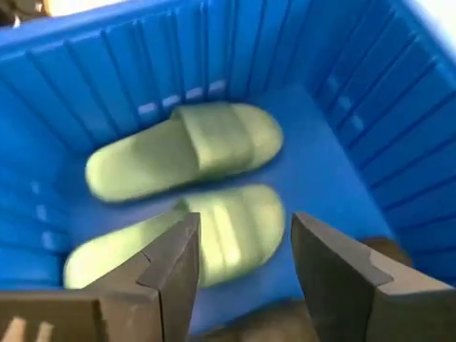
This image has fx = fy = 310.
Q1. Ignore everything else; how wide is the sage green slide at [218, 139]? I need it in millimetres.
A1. Around 96 mm.

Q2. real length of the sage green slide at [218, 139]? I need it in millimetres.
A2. Around 252 mm.

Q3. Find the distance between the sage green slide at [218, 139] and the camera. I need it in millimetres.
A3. Around 373 mm.

